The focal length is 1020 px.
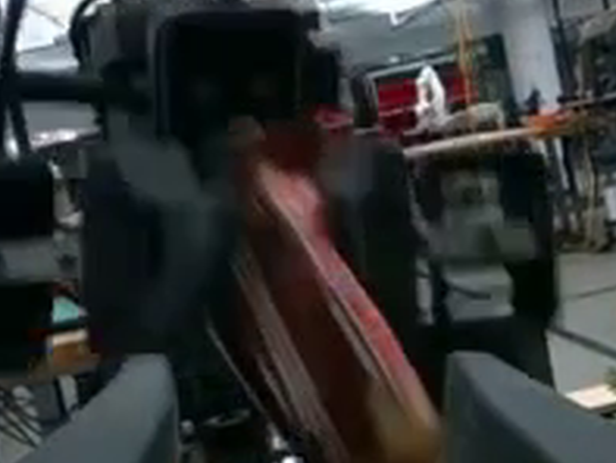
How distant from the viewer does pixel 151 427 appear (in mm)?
84

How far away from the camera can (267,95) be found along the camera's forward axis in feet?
1.016

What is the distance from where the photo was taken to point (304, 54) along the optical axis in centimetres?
30.9

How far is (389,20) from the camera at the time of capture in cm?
552.4

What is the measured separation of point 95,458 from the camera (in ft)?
0.254

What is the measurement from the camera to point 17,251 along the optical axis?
0.280m

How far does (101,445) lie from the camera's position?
8.0 centimetres
